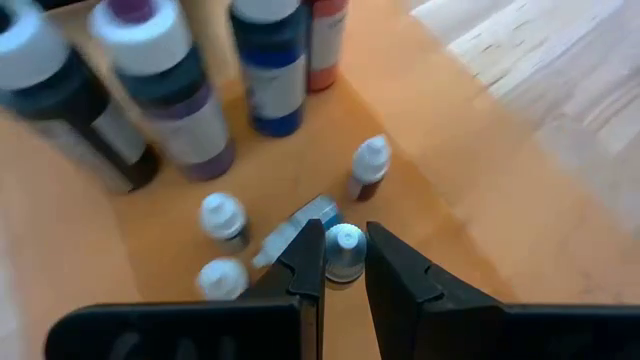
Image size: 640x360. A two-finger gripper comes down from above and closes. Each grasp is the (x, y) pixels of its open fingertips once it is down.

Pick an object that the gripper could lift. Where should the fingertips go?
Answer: [[329, 164], [396, 193]]

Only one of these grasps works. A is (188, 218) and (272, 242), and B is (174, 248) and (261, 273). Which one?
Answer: A

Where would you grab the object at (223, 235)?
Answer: [[190, 228], [268, 234]]

